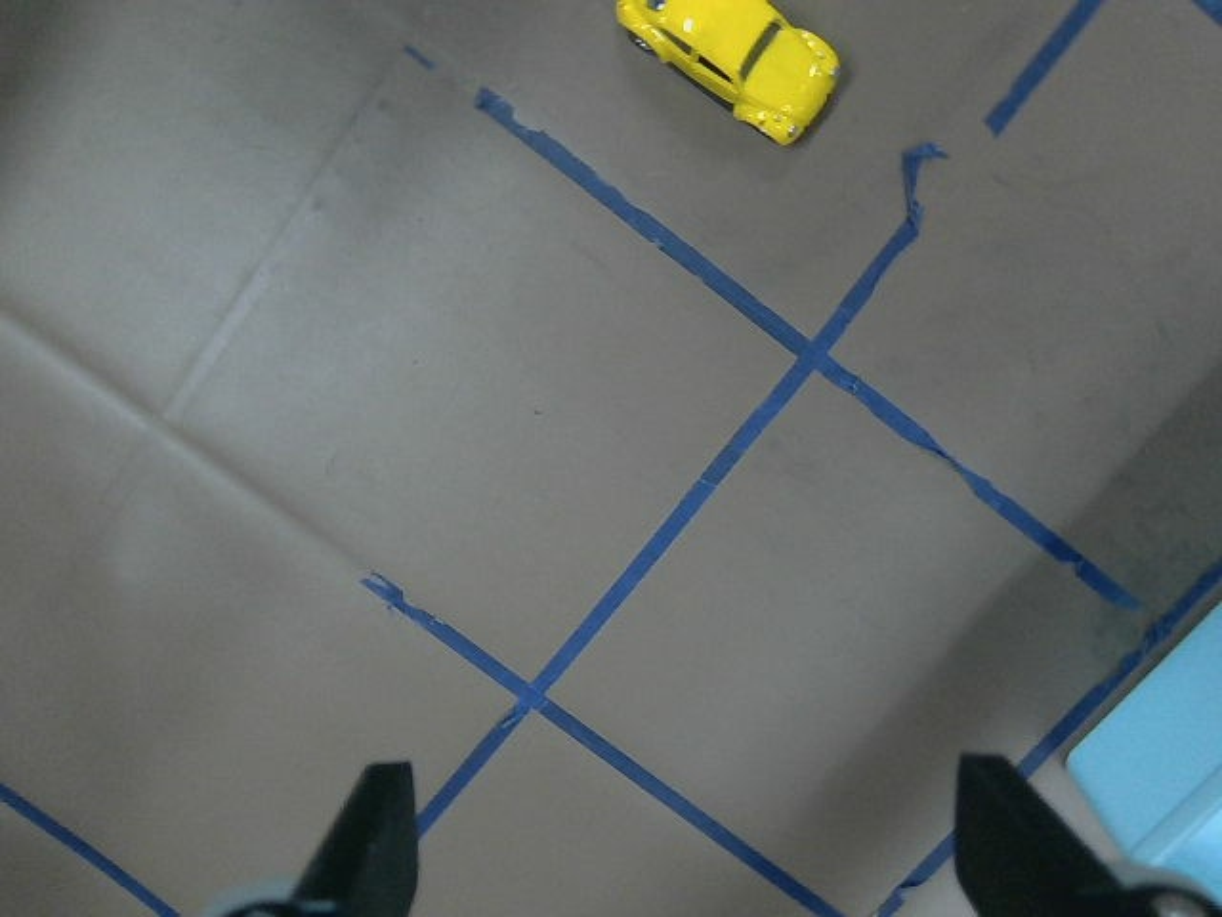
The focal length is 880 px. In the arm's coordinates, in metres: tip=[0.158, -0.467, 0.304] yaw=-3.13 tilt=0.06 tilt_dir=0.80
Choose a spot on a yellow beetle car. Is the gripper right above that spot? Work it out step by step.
Yellow beetle car: at (774, 71)
Spot straight below the gripper: (664, 490)
Error right in the picture ≈ 0.052 m
Error up in the picture ≈ 0.198 m
Picture right, in the arm's axes = (cos(yaw), sin(yaw)) = (cos(-3.13), sin(-3.13)) = (-1.000, -0.012)
Picture up, in the arm's axes = (-sin(yaw), cos(yaw)) = (0.012, -1.000)
Move = error right · picture right + error up · picture up = 0.052 · (-1.000, -0.012) + 0.198 · (0.012, -1.000) = (-0.050, -0.199) m
Goal = tip + move = (0.158, -0.467) + (-0.050, -0.199) = (0.108, -0.666) m
Distance to move = √((-0.050)² + (-0.199)²) = 0.205 m
Lined up (within 0.02 m)? 0.205 ≥ 0.02, so no
